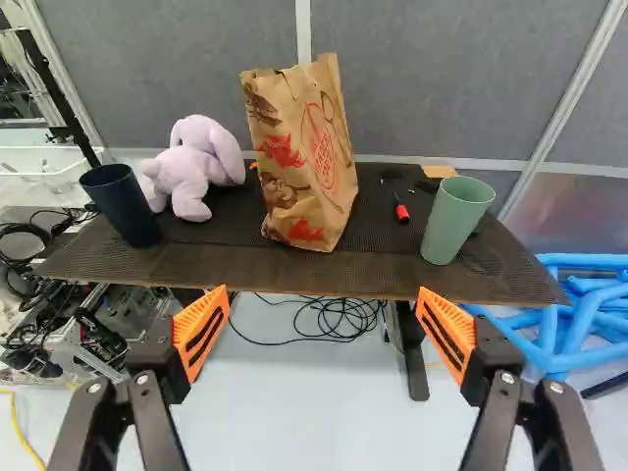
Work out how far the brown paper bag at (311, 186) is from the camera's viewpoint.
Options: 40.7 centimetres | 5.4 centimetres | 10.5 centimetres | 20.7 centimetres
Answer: 40.7 centimetres
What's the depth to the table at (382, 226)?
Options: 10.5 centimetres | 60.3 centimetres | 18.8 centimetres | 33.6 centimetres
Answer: 60.3 centimetres
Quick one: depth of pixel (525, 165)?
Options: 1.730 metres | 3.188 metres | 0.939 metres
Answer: 0.939 metres
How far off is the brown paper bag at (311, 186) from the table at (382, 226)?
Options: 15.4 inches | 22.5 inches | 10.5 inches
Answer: 10.5 inches
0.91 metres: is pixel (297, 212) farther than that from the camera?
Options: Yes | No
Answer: No
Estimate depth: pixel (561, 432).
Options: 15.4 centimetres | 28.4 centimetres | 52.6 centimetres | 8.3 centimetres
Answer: 8.3 centimetres
